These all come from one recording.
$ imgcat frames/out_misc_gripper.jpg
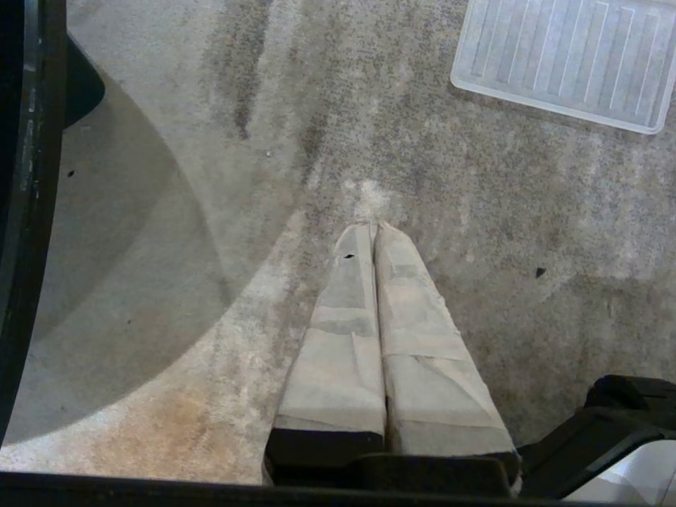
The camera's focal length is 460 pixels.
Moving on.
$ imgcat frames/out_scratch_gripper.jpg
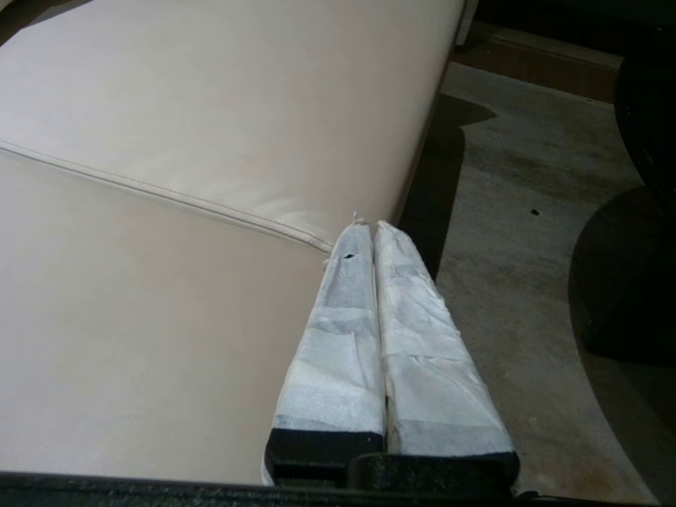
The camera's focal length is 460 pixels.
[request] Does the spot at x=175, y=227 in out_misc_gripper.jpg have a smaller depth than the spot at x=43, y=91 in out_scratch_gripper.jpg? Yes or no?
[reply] No.
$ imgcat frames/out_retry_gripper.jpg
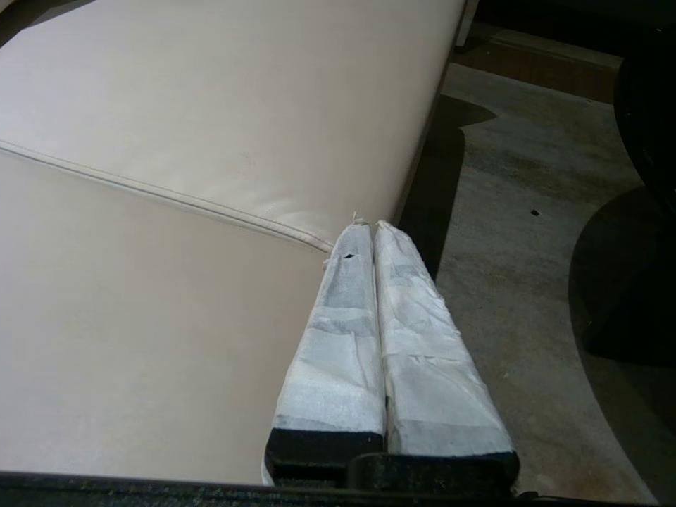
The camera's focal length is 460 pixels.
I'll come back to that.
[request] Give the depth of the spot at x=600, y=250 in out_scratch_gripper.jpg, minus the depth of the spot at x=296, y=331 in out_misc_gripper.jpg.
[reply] 44.5 cm.
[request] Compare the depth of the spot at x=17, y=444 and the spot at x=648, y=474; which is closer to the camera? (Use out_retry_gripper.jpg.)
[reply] The spot at x=17, y=444.
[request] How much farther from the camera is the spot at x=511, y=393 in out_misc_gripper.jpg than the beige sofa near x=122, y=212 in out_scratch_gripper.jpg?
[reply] 17.7 cm.
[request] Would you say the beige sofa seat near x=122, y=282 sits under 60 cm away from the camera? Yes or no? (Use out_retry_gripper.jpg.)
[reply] Yes.
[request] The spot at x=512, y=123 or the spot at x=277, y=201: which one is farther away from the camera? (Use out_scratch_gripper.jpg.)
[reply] The spot at x=512, y=123.
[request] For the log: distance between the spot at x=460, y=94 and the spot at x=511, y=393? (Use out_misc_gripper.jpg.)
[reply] 38.1 cm.
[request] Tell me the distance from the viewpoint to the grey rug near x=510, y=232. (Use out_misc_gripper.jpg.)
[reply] 57.2 cm.
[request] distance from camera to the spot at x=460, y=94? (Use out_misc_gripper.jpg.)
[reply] 57.8 cm.
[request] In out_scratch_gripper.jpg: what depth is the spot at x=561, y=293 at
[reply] 92.6 cm.
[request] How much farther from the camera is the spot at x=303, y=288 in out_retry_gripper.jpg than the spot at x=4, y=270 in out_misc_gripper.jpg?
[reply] 21.3 cm.
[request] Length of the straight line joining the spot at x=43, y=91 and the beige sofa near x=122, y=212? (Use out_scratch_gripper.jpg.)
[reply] 21.2 cm.
